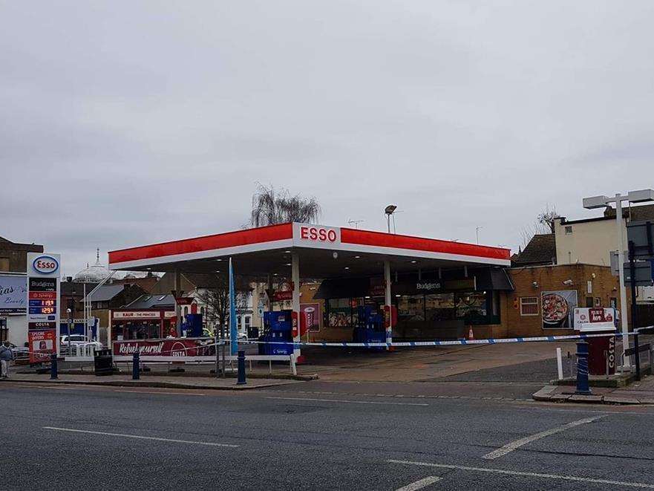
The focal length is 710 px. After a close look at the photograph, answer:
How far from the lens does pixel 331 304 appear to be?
45969 millimetres

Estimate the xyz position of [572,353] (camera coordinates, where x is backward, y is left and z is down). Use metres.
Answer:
(-27.25, -9.43, 4.13)

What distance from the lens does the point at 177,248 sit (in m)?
31.1

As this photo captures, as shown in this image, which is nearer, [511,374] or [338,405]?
[338,405]

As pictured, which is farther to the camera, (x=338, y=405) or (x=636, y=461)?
(x=338, y=405)

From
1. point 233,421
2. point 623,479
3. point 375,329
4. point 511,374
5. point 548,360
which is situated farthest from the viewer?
point 375,329

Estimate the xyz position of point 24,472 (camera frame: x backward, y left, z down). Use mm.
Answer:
(-8365, 3570, 2669)

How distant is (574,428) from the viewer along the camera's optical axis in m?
10.4

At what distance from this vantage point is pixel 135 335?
44.0 metres

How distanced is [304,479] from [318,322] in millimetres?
39181

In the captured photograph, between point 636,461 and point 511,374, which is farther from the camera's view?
point 511,374

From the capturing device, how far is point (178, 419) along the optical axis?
42.4 feet

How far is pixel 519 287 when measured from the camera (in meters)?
38.5

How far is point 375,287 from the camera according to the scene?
1372 inches

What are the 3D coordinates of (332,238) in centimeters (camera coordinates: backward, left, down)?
(-2738, -20, -29)

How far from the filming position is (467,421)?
11.5 meters

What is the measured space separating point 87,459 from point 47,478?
3.47 ft

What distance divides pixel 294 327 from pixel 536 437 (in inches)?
728

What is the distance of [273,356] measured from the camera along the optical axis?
24593 mm

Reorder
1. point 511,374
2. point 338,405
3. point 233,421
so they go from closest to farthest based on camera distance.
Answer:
point 233,421
point 338,405
point 511,374

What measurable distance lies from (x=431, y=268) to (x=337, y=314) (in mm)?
8493

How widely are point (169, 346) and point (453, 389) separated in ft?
45.0

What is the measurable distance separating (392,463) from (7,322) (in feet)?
174
